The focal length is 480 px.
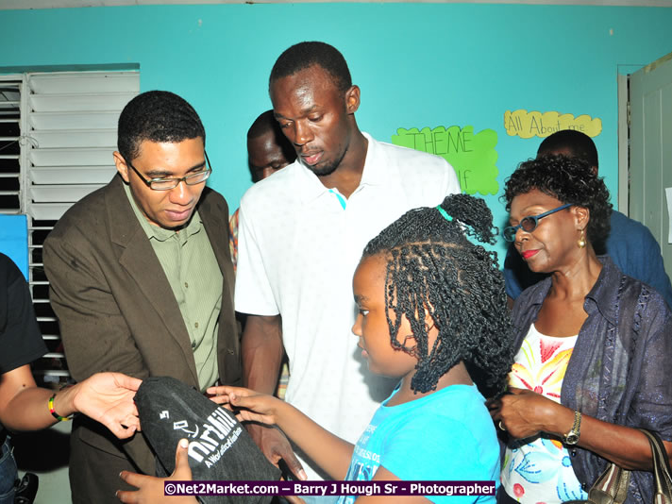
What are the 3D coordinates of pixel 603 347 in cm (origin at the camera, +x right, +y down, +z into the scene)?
(97, 35, 175)

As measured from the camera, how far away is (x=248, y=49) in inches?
145

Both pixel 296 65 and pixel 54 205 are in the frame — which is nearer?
pixel 296 65

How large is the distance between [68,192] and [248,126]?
5.32 feet

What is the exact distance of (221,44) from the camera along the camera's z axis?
3674mm

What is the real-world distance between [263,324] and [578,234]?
4.51ft

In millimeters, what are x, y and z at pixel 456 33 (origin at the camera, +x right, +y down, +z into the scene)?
(916, -1664, 3670)

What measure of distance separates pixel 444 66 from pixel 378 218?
87.6 inches

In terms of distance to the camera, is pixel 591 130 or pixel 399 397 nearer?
pixel 399 397

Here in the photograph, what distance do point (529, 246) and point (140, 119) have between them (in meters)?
1.64

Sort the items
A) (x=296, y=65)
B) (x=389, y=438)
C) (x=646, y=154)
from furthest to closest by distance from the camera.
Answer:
(x=646, y=154) → (x=296, y=65) → (x=389, y=438)

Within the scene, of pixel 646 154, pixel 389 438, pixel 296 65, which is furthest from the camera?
pixel 646 154

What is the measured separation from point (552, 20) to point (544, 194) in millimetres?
2355

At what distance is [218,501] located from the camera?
4.12ft

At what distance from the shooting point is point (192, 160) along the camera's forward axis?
189 centimetres

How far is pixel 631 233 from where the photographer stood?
2.60 metres

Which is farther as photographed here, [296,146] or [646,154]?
[646,154]

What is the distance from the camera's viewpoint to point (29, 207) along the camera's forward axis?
3.95 m

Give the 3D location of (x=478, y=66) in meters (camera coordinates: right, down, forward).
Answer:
(1.09, -1.42, 3.68)

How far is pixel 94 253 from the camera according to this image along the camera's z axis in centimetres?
188

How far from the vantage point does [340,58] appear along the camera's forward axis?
2.02m

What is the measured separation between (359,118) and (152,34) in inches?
67.4

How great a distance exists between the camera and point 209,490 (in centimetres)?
125
